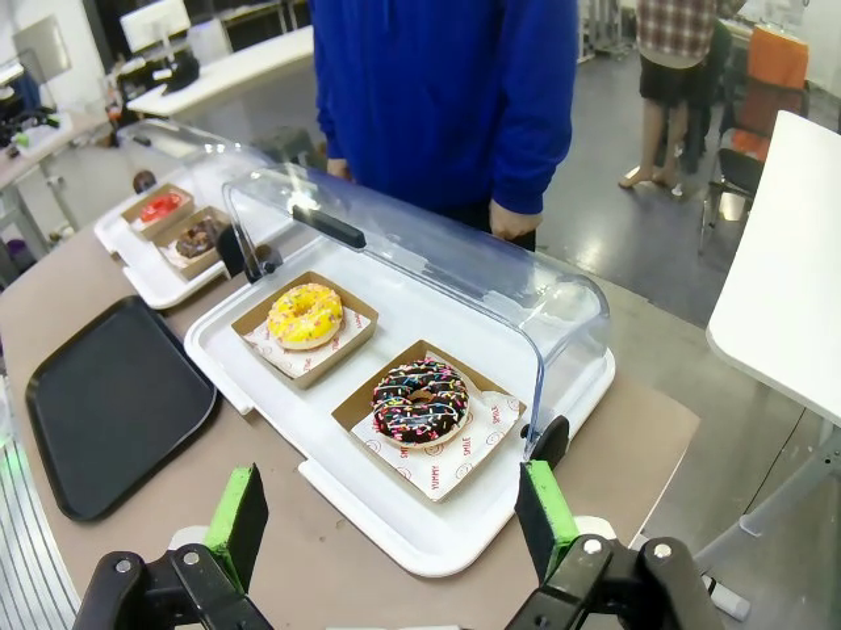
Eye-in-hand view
I'd like the distance from the camera to the black tray. Answer: 54 centimetres
I'd like the distance from the camera to the yellow donut. Answer: 55 centimetres
Do you know how wide the yellow donut is? Answer: 9 centimetres
